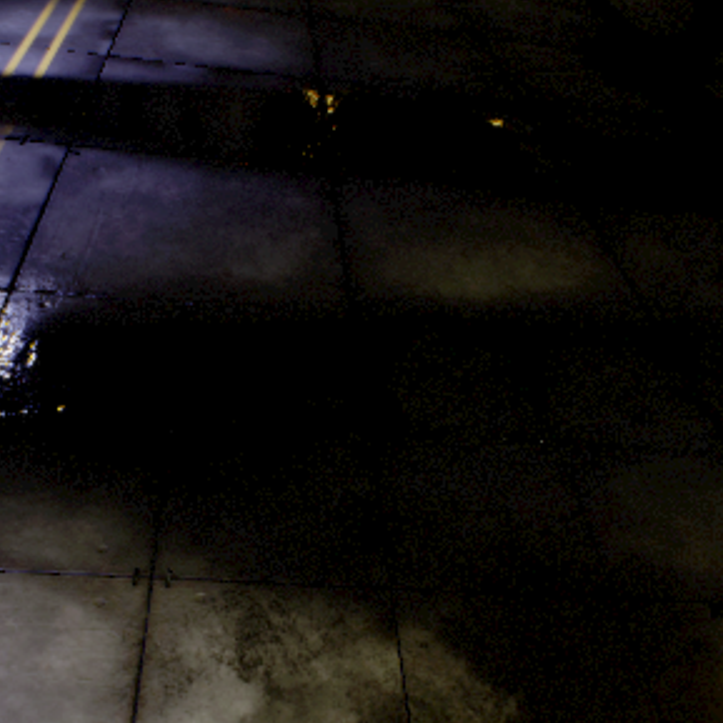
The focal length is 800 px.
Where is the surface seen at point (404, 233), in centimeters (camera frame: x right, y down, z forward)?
(20, -65, 440)

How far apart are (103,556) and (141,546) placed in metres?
0.12

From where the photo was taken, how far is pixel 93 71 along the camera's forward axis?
5.53m

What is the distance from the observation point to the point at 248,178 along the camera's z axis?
462 centimetres

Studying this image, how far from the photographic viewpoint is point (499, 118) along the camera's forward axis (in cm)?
597

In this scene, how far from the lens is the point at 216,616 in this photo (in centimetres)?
229

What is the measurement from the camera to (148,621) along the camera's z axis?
224cm

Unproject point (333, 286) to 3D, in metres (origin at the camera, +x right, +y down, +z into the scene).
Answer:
(-0.15, -0.33, 3.87)

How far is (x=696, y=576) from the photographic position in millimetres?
2769

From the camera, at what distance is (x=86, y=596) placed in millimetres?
2267

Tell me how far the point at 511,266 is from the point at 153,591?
8.80 feet

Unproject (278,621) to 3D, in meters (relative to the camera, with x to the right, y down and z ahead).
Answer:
(-0.25, 0.79, 2.32)

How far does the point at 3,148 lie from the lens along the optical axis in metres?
4.44

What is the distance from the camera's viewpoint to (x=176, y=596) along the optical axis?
2325mm

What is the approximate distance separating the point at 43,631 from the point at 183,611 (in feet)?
1.31
